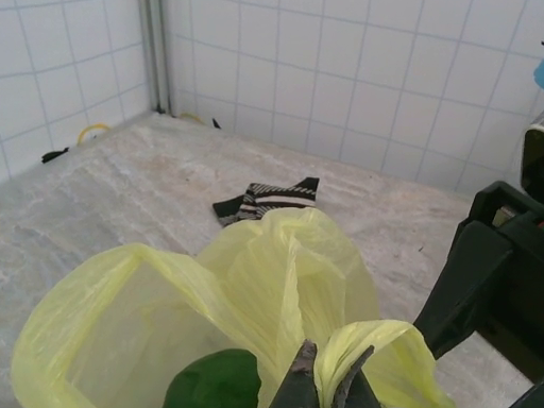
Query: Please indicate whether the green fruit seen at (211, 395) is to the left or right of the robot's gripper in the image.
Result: Left.
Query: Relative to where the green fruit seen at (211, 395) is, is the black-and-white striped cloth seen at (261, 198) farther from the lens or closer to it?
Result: Farther.
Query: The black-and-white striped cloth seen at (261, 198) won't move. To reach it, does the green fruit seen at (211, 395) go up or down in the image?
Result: Up.
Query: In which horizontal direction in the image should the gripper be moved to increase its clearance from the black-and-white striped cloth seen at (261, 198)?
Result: Right.
